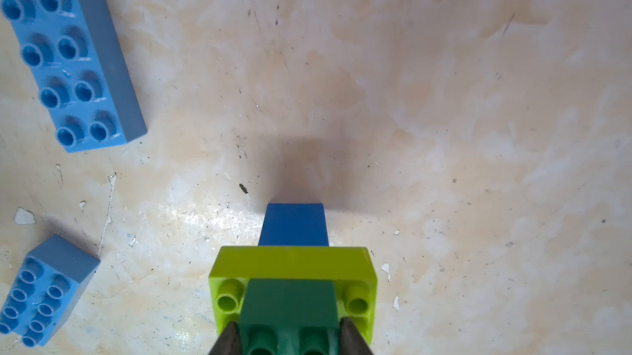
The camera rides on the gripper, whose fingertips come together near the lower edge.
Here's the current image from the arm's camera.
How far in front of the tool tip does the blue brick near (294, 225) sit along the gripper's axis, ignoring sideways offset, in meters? About 0.052 m.
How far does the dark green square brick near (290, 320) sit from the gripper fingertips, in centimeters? About 1.5 cm.
